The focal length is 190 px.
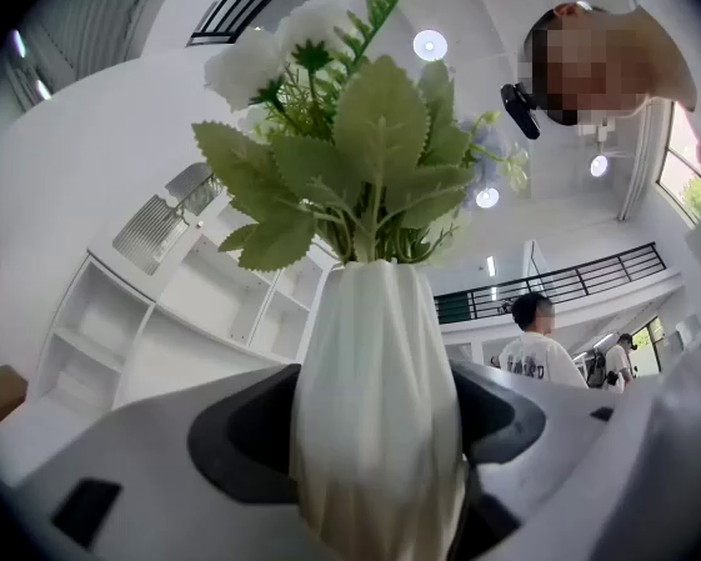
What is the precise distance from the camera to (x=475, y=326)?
10.153ft

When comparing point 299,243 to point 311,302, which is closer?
point 299,243

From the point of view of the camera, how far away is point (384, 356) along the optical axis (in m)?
0.076

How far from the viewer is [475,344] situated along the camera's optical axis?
3.052 m

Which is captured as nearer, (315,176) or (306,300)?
(315,176)

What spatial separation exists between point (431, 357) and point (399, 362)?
0.69 inches

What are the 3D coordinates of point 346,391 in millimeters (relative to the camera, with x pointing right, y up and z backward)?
(-2, -45, -71)

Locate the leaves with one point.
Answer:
(343,145)

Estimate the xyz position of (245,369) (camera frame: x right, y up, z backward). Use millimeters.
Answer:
(-443, -370, -708)

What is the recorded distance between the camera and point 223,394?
0.062m

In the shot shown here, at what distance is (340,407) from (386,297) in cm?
5.2

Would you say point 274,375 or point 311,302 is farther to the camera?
point 311,302

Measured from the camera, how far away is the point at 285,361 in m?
0.832

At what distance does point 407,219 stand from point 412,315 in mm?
52

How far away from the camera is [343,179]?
0.092m

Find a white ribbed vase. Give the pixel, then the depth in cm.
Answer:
(372, 420), 6.3 cm

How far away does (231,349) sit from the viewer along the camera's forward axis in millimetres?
668

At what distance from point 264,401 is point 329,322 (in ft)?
0.148

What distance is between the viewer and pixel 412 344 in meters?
0.081
